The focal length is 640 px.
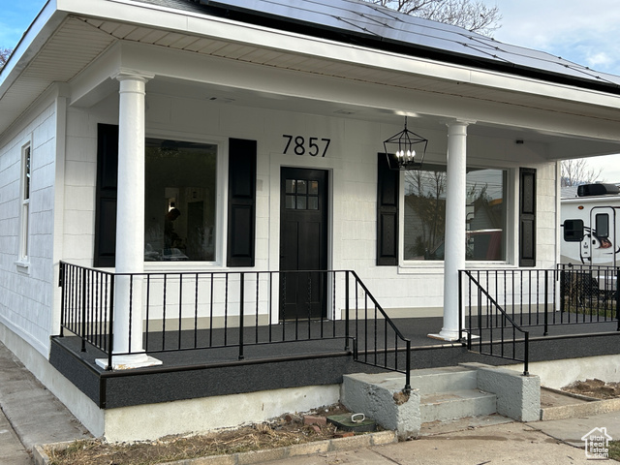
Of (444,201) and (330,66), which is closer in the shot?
(330,66)

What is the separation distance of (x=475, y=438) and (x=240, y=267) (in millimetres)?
3503

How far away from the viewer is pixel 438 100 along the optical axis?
23.1 feet

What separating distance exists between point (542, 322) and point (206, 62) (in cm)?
595

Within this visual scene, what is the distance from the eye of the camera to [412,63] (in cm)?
618

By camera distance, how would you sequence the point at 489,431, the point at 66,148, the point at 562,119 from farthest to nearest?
the point at 562,119 > the point at 66,148 > the point at 489,431

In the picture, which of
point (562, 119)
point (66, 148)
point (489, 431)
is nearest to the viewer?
point (489, 431)

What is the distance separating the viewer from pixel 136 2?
480 centimetres

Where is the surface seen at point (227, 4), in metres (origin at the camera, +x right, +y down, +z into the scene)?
(-0.75, -2.05, 5.74)

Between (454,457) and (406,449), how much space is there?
1.24ft

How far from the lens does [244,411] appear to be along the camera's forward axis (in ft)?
17.7

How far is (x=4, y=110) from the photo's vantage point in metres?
8.33

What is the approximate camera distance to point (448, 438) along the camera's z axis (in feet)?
17.2

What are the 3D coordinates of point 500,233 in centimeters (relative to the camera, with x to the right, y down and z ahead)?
(296, 2, 991)

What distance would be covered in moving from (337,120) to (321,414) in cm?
415

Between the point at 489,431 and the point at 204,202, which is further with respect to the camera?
the point at 204,202

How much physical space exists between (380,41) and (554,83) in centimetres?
213

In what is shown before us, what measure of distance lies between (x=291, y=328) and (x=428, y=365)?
179 cm

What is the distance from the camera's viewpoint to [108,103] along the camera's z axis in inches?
272

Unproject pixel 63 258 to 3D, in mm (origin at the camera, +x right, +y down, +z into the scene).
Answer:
(-2591, 270, 6703)

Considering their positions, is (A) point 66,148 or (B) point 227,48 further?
(A) point 66,148

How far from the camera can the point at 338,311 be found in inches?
331

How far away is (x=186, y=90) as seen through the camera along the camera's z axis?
6.53m
